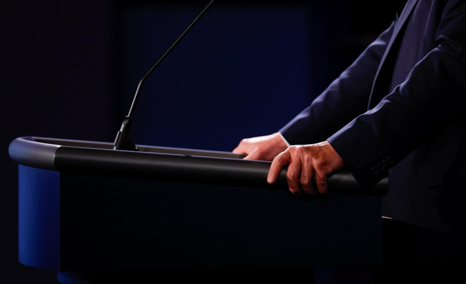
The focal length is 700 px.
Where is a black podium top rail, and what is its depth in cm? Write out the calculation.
Pixel: (162, 164)
Edges: (8, 150), (386, 187)
Size in pixels = √((386 − 8)² + (187 − 150)²) = 380 px
Real size ≈ 67.0 cm
Depth = focal length × real size / size in pixels = 700 × 67.0 / 380 = 123.4 cm
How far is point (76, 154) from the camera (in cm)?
121.1
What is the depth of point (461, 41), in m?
1.393
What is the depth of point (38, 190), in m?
1.259
